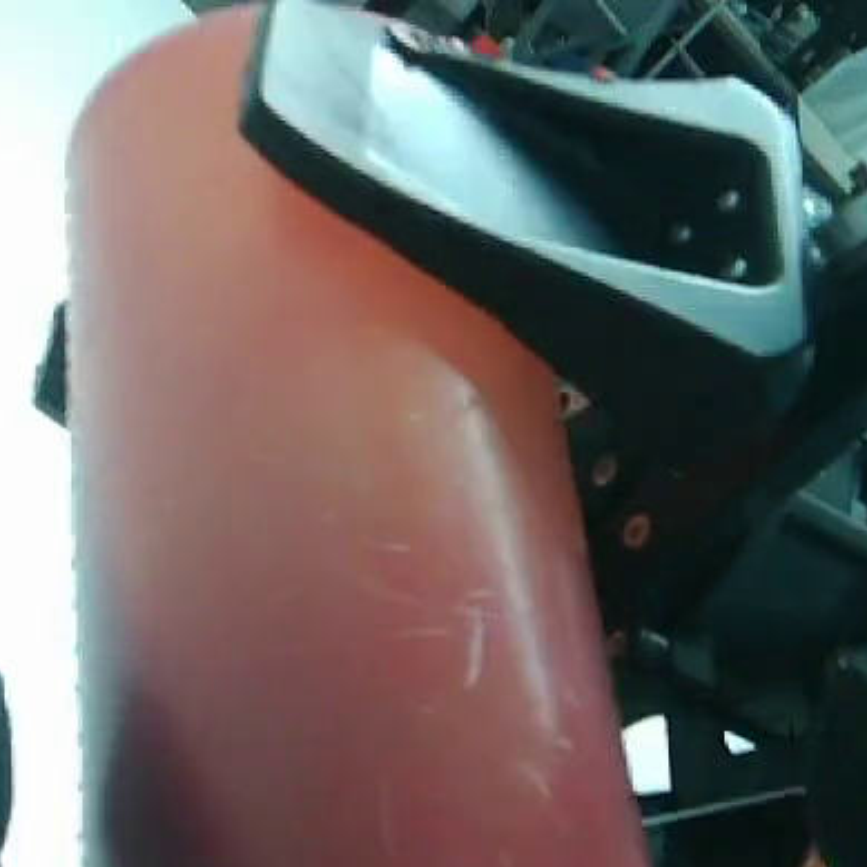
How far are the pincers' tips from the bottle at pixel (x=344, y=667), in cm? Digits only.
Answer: 2.3
